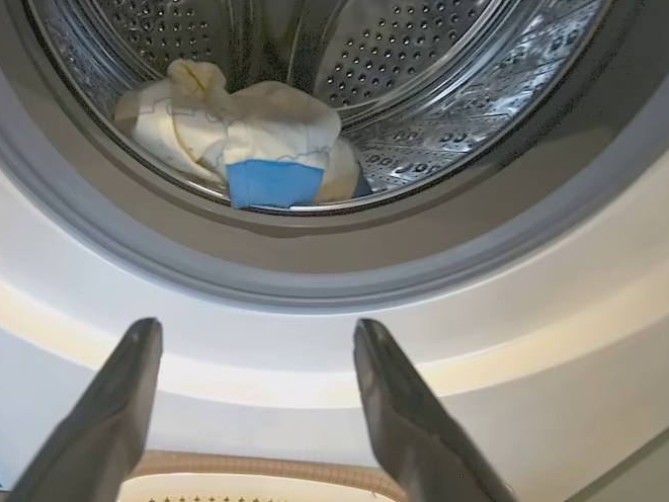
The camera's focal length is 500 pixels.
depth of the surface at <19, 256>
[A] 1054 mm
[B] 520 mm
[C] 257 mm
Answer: [C] 257 mm
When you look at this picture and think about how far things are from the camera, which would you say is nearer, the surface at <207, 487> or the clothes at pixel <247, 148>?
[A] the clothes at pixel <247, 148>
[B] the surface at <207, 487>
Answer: [A] the clothes at pixel <247, 148>
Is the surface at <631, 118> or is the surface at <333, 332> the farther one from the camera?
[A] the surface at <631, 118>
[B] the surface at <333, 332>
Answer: [B] the surface at <333, 332>
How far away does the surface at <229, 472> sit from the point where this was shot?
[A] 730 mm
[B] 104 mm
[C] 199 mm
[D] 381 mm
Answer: [D] 381 mm
